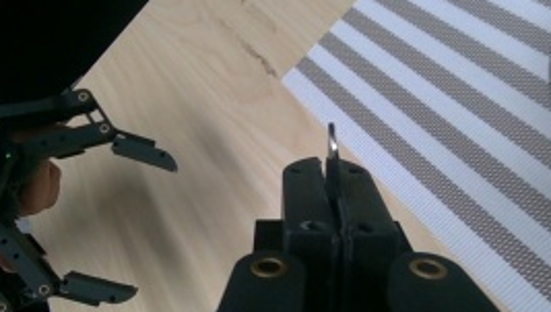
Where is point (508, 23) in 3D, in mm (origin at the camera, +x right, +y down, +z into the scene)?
(128, -73, 246)

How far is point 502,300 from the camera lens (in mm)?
199

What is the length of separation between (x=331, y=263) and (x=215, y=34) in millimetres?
329

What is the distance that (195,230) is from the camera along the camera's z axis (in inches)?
12.21

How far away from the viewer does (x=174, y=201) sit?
33.1 cm

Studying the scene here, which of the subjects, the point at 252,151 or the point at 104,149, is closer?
the point at 252,151

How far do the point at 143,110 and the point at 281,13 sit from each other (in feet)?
0.481

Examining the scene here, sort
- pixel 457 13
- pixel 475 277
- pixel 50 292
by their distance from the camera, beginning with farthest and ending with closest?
1. pixel 457 13
2. pixel 50 292
3. pixel 475 277

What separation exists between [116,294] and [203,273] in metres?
0.059

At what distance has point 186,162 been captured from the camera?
13.36 inches

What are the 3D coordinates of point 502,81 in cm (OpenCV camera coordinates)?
(12.0, -3.9, 23.6)

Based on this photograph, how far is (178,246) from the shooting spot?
312 millimetres

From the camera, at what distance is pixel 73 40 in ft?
1.782

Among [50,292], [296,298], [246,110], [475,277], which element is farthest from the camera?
[246,110]

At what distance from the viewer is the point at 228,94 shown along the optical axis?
0.343 m

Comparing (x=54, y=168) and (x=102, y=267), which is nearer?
(x=54, y=168)

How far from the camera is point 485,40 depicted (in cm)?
25.0

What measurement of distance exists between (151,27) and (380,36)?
0.241 metres

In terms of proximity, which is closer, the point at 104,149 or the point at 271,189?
the point at 271,189

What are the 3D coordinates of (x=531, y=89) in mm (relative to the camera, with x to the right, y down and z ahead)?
(130, -33, 227)

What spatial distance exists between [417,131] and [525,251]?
0.269 feet

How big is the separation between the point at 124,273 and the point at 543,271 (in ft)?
0.881

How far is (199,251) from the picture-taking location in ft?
0.988
